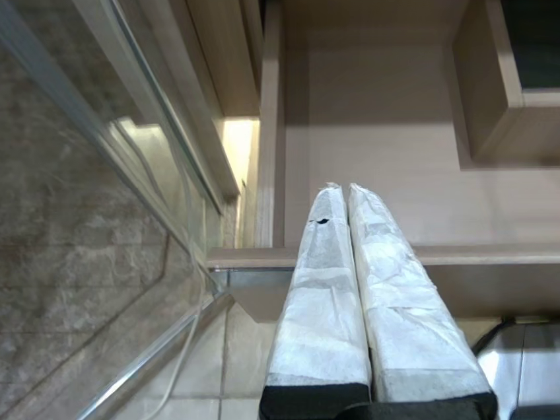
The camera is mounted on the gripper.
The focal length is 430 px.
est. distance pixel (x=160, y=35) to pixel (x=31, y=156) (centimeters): 57.8
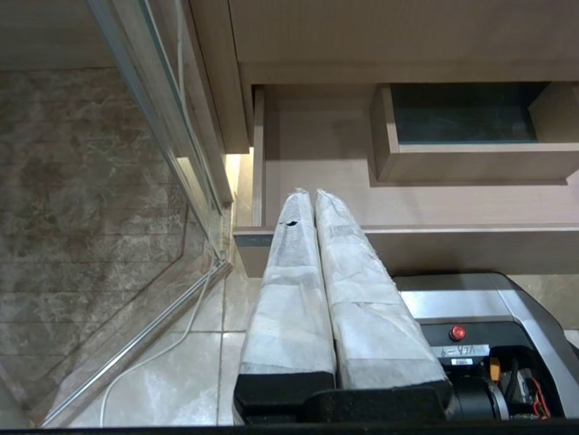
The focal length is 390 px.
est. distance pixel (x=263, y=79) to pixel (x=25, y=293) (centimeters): 81.9
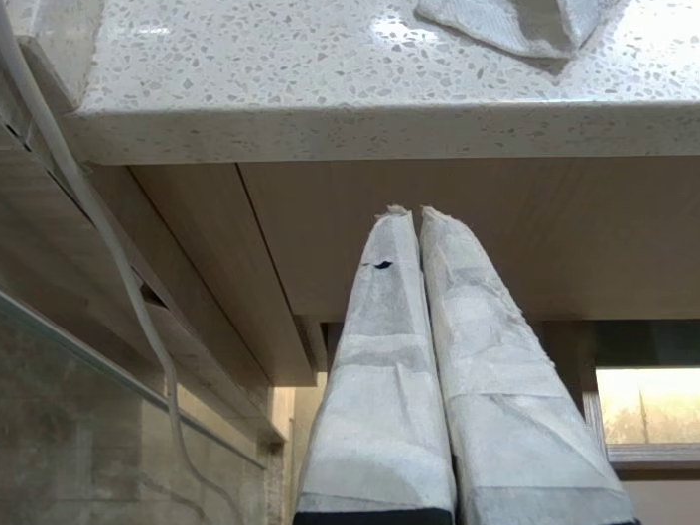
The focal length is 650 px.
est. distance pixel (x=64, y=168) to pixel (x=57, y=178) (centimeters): 0.8
